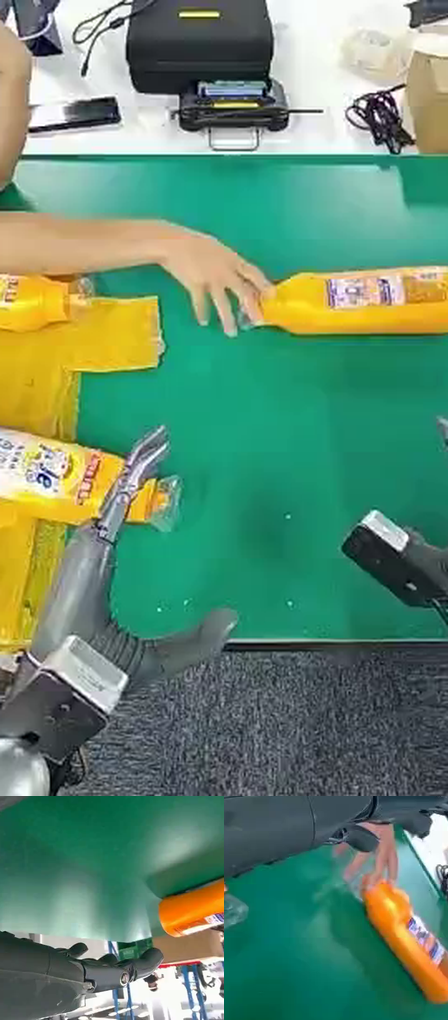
**Question:** Range to pixel [430, 1002]?
**Answer:** It's about 643 mm away.

**Question:** I'd like the distance from the camera to pixel [356, 863].
**Answer:** It's roughly 615 mm from the lens.

**Question:** What's the z-distance of pixel [439, 961] from the camera?
**Answer:** 591 mm from the camera.

**Question:** the depth at pixel [379, 892]?
**Answer:** 565 mm.

**Question:** Not the pixel distance, the real one: how far is pixel [356, 863] from pixel [439, 961]?
**Answer:** Approximately 218 mm.

